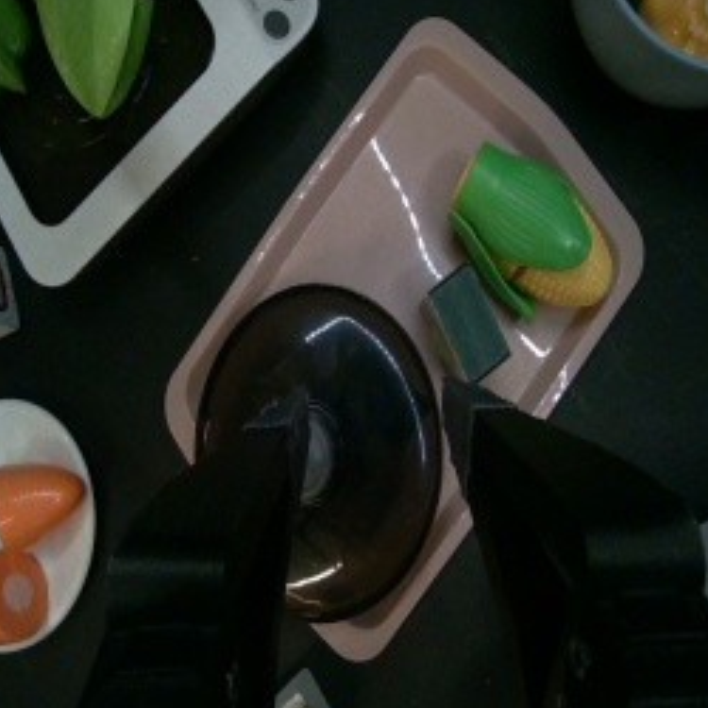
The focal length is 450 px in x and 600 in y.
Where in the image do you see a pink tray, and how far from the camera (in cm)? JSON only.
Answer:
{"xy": [386, 160], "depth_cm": 24.5}

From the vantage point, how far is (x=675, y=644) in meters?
0.07

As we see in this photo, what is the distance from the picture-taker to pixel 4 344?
0.858 ft

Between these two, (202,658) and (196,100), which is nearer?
(202,658)

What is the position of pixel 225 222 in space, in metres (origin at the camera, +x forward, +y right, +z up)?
(0.254, -0.074, 0.056)

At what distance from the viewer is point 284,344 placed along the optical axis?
0.692 ft

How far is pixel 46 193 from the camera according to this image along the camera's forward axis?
0.23 meters

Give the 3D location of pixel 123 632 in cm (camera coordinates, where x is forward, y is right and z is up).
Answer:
(6.9, -3.6, -3.3)

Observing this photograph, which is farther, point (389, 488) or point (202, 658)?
point (389, 488)

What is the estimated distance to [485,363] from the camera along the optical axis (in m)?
0.20

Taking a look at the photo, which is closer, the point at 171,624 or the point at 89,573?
the point at 171,624

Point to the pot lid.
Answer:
(327, 457)

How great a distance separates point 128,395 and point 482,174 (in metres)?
0.21

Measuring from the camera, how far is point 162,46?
9.01 inches

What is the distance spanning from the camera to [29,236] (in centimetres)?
22.1

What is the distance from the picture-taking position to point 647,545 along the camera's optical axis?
2.82 inches

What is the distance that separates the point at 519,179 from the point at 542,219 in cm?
1.7

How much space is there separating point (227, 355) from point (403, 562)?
0.364ft

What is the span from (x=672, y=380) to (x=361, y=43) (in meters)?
0.22
